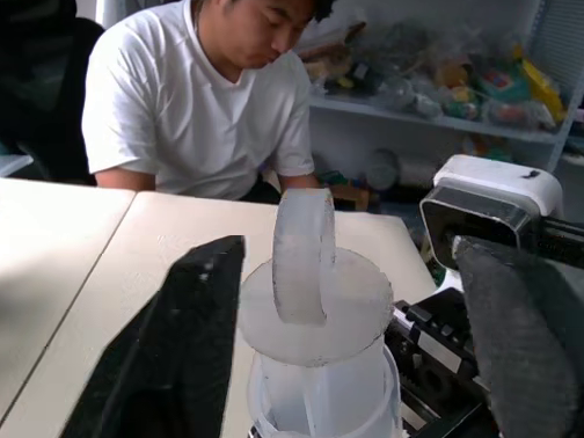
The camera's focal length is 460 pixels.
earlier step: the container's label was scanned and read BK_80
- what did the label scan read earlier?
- BK_80
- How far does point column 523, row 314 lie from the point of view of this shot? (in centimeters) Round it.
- about 7 centimeters
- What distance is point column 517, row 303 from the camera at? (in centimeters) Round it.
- about 7 centimeters
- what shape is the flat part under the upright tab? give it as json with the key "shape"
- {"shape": "round disc"}
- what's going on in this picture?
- a gripper's dark fingers are on either side of a cloudy disc-shaped piece with an upright tab above a clear container, while a person sits at a pale table with cluttered shelves behind.
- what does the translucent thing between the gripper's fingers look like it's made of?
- translucent plastic or silicone
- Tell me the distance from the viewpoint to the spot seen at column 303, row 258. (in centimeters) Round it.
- about 9 centimeters
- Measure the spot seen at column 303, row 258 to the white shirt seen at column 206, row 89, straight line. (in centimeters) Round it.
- about 82 centimeters
